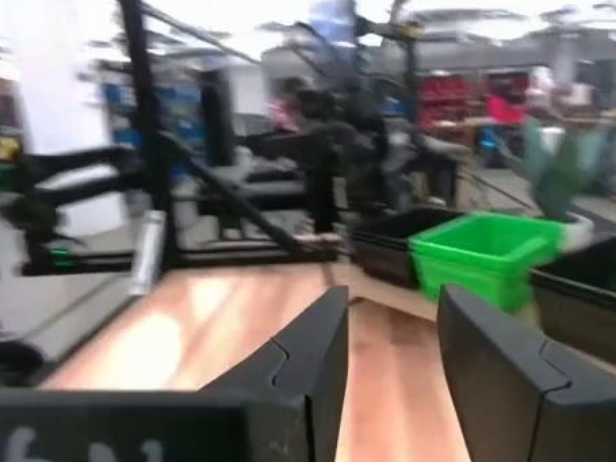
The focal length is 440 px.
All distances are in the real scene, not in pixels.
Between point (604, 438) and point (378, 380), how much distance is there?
382 millimetres

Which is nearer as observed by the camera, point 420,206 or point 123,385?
point 123,385

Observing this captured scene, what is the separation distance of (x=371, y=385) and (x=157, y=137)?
1.847 ft

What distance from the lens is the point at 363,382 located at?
0.41 m

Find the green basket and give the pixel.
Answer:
[489,254]

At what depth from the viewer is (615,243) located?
0.48m

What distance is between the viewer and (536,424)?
2.42 inches

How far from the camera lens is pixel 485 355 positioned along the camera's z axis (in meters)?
0.08

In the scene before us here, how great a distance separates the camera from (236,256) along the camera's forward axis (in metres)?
0.80

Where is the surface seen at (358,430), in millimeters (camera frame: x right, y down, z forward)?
(40, 159, 350)

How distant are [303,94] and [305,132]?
0.07 metres

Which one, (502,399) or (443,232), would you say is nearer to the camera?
(502,399)

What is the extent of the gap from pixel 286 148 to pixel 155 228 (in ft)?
1.04

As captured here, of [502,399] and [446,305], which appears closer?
[502,399]

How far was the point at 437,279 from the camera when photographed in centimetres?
47.2

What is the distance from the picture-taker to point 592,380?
0.06 meters

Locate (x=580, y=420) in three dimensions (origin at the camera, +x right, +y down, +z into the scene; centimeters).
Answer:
(3.4, 2.3, 5.1)

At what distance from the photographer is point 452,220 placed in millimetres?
617
